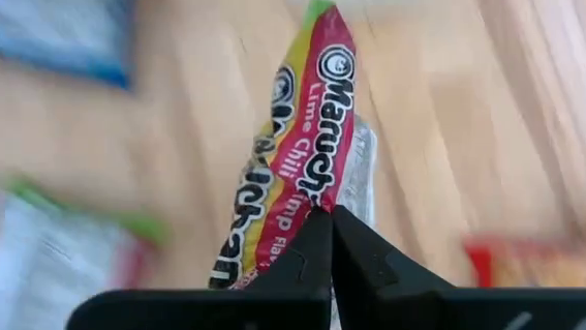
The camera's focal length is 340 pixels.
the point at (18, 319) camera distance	17.9 centimeters
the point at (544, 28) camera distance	28.3 centimeters
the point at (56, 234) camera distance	19.7 centimeters
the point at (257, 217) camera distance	10.7 centimeters
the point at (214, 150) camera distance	25.0 centimeters
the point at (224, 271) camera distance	10.5 centimeters
